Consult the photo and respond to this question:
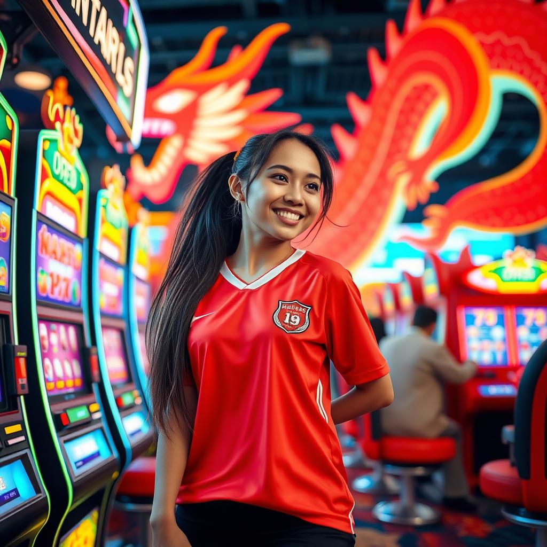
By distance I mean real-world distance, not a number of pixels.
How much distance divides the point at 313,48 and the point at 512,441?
5.58 meters

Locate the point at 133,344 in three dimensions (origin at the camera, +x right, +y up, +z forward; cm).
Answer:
(-72, -36, 328)

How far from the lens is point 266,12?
303 inches

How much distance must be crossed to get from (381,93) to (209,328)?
14.2 ft

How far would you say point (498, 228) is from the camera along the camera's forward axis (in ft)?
15.6

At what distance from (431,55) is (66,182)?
3506 mm

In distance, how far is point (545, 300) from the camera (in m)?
4.74

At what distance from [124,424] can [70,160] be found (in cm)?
110

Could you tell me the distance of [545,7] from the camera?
183 inches

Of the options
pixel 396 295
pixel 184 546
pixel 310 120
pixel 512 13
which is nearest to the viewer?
pixel 184 546

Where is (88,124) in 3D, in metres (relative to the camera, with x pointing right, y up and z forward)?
(-3.10, 2.50, 10.71)

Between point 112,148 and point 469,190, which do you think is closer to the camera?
point 469,190

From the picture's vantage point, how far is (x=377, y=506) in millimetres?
4246

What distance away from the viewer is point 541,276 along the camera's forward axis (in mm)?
4750

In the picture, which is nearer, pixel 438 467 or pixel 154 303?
pixel 154 303

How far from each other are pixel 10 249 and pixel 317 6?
673cm

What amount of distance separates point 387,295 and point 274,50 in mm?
3553

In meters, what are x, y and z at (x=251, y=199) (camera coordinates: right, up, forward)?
(-0.04, 0.15, 1.31)

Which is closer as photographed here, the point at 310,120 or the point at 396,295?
the point at 396,295

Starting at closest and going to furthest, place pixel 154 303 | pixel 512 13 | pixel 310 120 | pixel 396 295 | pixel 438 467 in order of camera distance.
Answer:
pixel 154 303 → pixel 438 467 → pixel 512 13 → pixel 396 295 → pixel 310 120

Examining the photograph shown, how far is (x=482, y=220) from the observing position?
478 cm

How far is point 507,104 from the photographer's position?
32.1ft

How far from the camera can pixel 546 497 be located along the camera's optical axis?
96.3 inches
